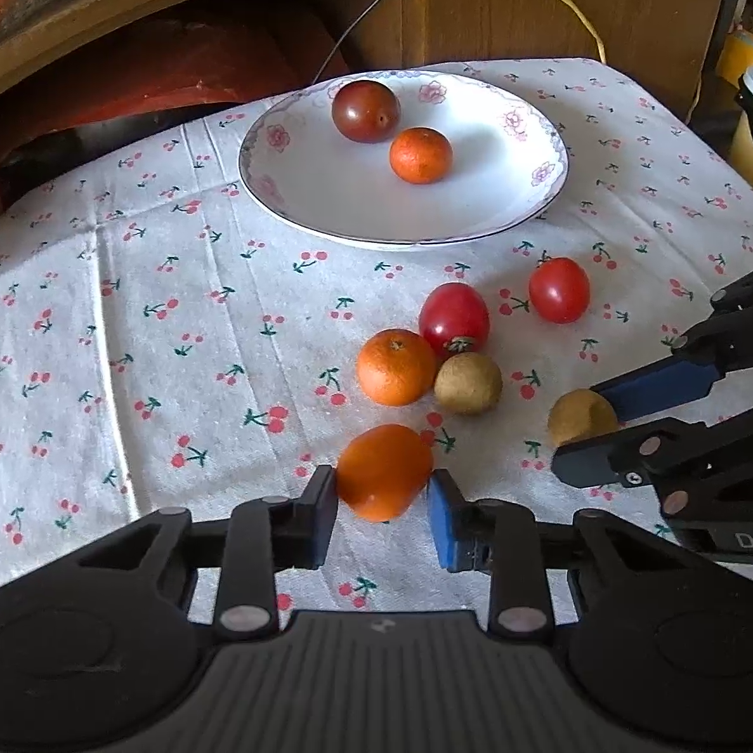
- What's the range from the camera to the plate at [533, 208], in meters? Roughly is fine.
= 0.21
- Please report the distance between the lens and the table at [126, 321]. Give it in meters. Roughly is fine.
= 0.21
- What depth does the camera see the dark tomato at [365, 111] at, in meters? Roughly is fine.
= 0.25
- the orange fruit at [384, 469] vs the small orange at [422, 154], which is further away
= small orange
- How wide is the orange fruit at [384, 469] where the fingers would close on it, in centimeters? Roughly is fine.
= 3
